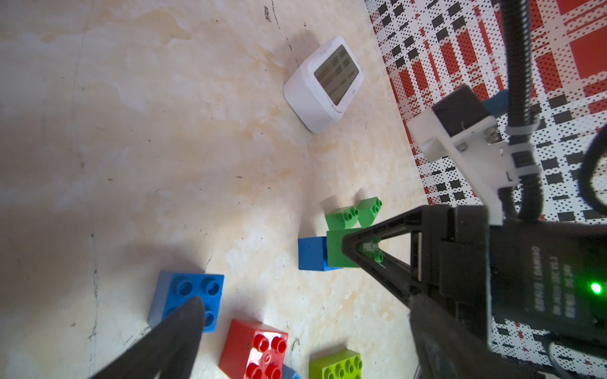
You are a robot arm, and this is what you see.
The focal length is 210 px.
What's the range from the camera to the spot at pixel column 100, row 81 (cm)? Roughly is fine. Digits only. 15
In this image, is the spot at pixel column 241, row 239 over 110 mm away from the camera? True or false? True
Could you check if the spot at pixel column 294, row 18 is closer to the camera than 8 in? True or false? False
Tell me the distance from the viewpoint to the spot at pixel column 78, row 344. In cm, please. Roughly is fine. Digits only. 12
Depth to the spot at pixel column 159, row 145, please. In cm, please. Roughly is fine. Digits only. 17
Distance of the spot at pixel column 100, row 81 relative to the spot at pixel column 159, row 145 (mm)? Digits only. 53
